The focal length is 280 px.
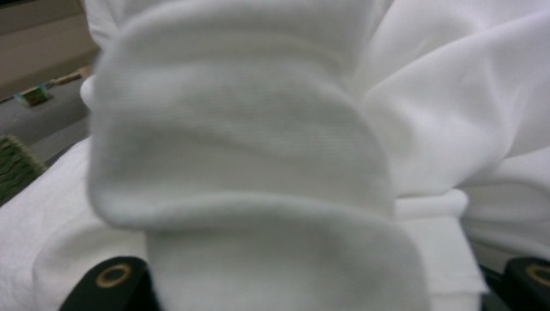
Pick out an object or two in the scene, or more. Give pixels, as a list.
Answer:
- cloth (260,161)

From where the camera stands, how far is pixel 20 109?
177.6 centimetres

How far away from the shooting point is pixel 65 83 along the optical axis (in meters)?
2.019

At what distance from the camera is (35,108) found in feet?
5.872

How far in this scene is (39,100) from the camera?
6.061 feet

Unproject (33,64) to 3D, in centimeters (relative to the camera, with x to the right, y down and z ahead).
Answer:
(-112.6, -42.7, 130.0)

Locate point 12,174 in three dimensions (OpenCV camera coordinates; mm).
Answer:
(-326, 23, 346)

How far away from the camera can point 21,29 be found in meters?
1.223

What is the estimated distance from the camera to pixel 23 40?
1246mm

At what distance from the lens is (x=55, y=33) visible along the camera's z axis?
1.336 meters

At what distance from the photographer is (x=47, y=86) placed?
1978 millimetres
